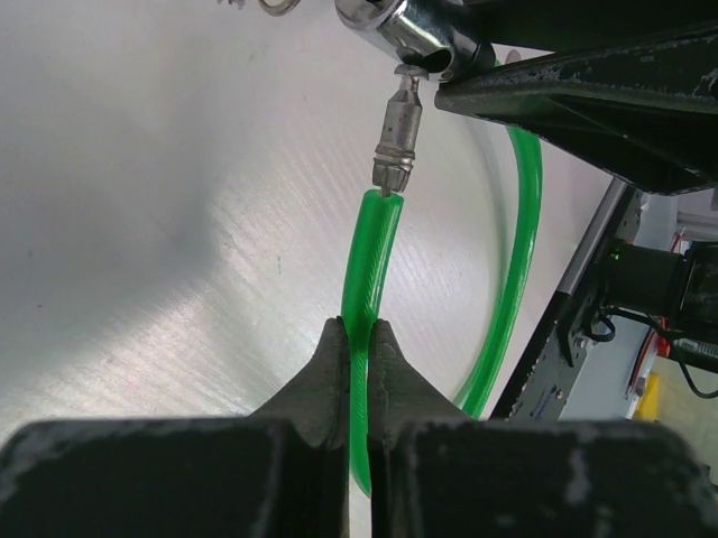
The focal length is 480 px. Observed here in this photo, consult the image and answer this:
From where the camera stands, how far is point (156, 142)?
0.432 ft

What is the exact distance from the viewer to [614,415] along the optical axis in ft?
2.347

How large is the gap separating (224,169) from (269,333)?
6.2 cm

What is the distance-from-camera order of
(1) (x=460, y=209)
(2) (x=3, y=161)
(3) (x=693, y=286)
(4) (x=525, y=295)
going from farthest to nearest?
(3) (x=693, y=286), (4) (x=525, y=295), (1) (x=460, y=209), (2) (x=3, y=161)

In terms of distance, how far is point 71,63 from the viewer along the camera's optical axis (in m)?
0.113

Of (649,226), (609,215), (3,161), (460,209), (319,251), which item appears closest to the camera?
(3,161)

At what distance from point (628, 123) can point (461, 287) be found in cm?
16.2

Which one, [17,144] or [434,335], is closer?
[17,144]

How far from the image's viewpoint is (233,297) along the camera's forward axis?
0.533ft

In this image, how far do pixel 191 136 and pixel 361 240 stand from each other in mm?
58

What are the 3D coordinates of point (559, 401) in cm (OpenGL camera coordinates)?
(19.6, -13.0, -46.7)

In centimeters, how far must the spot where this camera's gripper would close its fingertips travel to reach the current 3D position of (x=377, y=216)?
3.8

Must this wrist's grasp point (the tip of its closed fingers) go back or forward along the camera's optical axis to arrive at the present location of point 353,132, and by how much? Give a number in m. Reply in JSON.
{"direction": "forward", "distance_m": 0.037}

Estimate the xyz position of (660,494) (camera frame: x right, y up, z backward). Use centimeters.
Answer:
(2.0, -1.5, -3.1)

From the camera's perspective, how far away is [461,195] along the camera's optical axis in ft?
0.838

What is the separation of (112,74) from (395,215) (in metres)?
0.080

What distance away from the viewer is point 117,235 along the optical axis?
0.130m

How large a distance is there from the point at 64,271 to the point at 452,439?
4.75 inches

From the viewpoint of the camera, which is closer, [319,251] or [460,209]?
[319,251]

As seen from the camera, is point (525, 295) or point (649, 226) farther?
point (649, 226)

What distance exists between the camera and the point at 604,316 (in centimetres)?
47.2

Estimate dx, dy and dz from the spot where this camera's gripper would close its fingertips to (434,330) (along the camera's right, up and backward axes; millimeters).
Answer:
(41, -16, -118)

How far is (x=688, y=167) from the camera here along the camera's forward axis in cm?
12.5

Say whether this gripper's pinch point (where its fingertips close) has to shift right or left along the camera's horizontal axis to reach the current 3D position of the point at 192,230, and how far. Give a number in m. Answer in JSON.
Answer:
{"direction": "left", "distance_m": 0.051}

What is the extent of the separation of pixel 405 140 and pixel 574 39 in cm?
5.8

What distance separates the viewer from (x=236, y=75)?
14.5 cm

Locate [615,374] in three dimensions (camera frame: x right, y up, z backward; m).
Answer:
(0.356, -0.147, -0.660)
